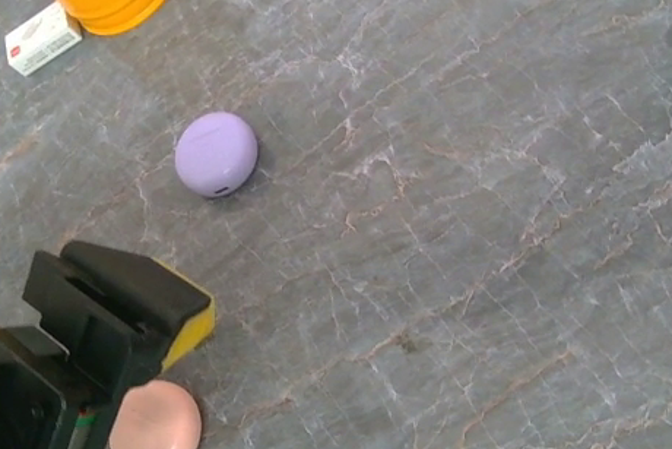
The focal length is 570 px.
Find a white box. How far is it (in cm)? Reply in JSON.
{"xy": [48, 34], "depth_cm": 40.4}
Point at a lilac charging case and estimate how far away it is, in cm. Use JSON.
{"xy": [216, 151], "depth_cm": 31.3}
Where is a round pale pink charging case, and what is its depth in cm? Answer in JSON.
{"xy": [155, 436], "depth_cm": 28.1}
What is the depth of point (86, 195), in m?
0.367
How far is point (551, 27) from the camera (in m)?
0.287
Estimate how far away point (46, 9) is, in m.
0.411
